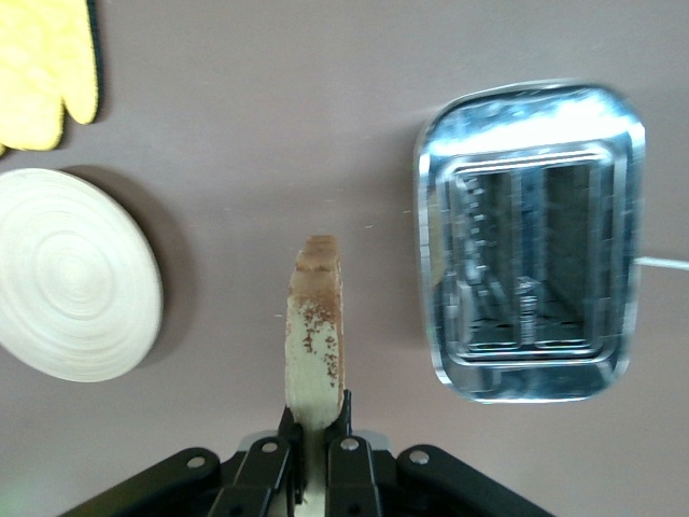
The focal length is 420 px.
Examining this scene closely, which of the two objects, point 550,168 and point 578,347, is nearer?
point 550,168

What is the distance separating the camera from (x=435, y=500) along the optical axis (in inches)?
3.88

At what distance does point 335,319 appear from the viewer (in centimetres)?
12.5

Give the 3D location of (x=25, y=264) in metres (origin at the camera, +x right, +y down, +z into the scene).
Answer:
(-0.457, 0.006, 0.586)

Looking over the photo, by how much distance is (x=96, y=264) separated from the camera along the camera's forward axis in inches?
22.36

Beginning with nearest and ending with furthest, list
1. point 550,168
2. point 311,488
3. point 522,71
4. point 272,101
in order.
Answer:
1. point 311,488
2. point 550,168
3. point 522,71
4. point 272,101

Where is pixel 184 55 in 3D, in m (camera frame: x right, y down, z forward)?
(-0.193, -0.243, 0.490)

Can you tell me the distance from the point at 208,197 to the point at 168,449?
1.374 feet

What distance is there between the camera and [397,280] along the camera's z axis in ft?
1.71

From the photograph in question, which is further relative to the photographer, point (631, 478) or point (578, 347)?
point (631, 478)

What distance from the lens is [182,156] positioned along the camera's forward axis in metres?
0.53

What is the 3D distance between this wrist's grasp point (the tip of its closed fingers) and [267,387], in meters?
0.46

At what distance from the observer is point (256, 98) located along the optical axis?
490 mm

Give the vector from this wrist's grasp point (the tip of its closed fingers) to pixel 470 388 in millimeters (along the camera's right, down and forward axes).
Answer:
(115, 48, 187)

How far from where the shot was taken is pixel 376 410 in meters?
0.58

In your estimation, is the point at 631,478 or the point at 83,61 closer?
the point at 83,61

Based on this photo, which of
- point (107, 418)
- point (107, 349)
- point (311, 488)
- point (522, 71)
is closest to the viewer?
point (311, 488)

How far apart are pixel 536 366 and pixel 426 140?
19.9 cm

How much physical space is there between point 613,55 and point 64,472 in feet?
3.29

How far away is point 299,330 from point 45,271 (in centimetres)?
62.1

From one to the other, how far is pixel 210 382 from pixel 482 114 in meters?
0.52

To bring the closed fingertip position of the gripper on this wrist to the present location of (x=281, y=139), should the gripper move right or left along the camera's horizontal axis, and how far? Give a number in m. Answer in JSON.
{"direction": "left", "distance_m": 0.068}

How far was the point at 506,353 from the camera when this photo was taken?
13.26 inches

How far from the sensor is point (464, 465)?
104 mm

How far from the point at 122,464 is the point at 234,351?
0.32 m

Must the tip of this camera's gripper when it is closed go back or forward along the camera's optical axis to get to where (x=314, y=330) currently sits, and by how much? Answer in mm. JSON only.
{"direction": "back", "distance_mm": 39}

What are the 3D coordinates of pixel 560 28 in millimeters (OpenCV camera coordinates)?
(217, -236, 419)
